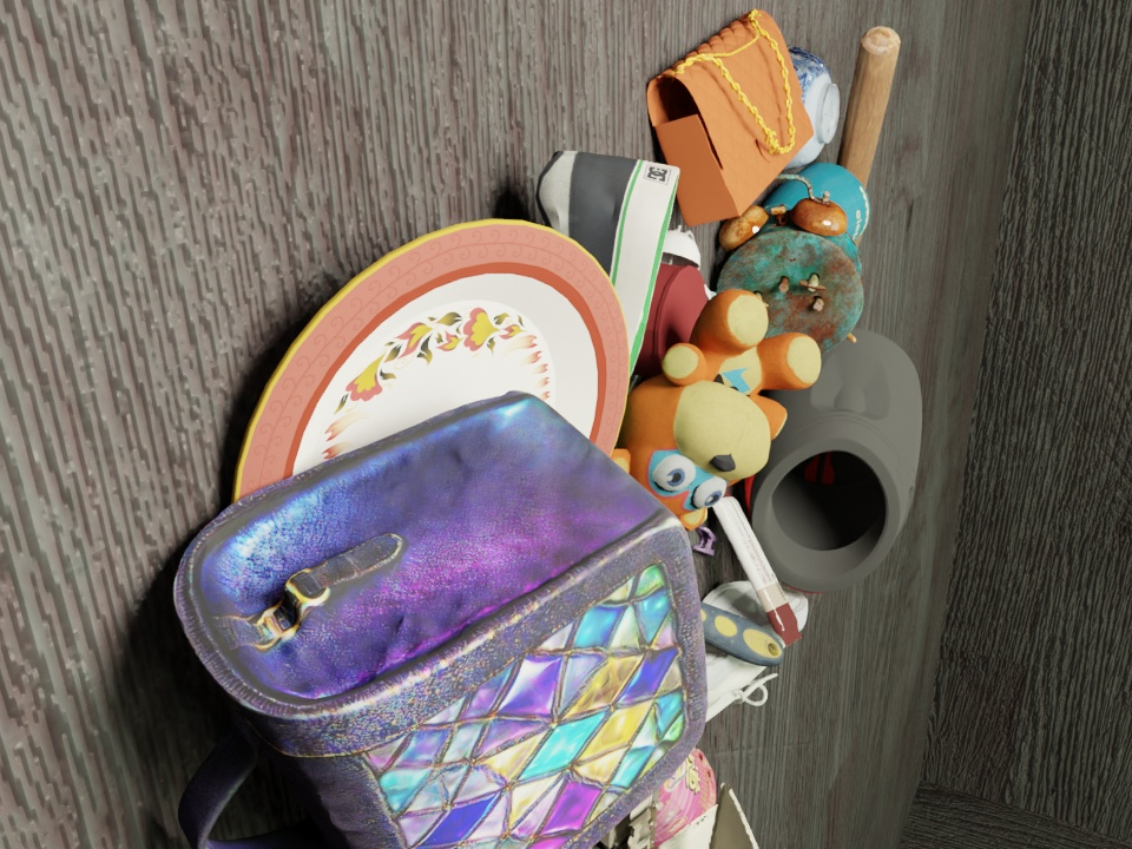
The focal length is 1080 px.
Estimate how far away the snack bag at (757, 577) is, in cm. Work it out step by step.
Endpoints: (721, 497), (794, 641)
True size ≈ 15.0 cm
Apparent size = √((794 - 721)² + (641 - 497)²) = 161 px
Distance = focal length · true size / apparent size = 1080 · 15.0 / 161 = 100.6 cm
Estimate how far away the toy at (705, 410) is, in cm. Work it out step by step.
Endpoints: (799, 332), (657, 499)
True size ≈ 14.6 cm
Apparent size = √((799 - 657)² + (499 - 332)²) = 219 px
Distance = focal length · true size / apparent size = 1080 · 14.6 / 219 = 72.0 cm
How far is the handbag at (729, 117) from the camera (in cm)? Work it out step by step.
Endpoints: (705, 42), (757, 200)
True size ≈ 12.3 cm
Apparent size = √((757 - 705)² + (200 - 42)²) = 166 px
Distance = focal length · true size / apparent size = 1080 · 12.3 / 166 = 80.0 cm
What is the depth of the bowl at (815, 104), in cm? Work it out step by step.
Endpoints: (799, 47), (796, 170)
True size ≈ 11.2 cm
Apparent size = √((799 - 796)² + (170 - 47)²) = 123 px
Distance = focal length · true size / apparent size = 1080 · 11.2 / 123 = 98.3 cm
